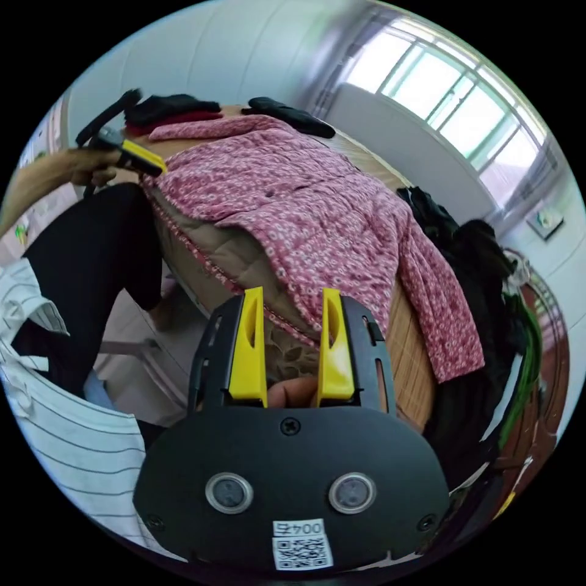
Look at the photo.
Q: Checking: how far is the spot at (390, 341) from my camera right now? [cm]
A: 33.7 cm
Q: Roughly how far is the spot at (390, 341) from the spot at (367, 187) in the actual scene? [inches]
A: 20.2 in
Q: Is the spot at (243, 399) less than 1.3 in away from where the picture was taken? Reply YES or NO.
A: NO
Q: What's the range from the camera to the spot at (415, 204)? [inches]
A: 28.5 in
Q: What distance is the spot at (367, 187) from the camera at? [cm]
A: 50.0 cm
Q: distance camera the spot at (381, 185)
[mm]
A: 561 mm
